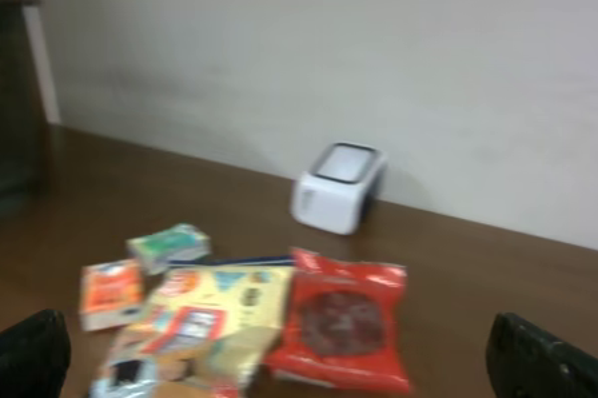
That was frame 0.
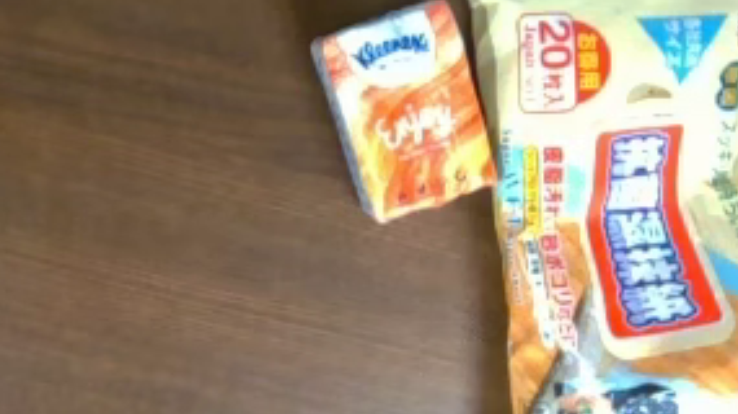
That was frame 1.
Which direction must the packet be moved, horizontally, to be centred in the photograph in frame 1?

left

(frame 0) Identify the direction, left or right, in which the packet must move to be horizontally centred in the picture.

right

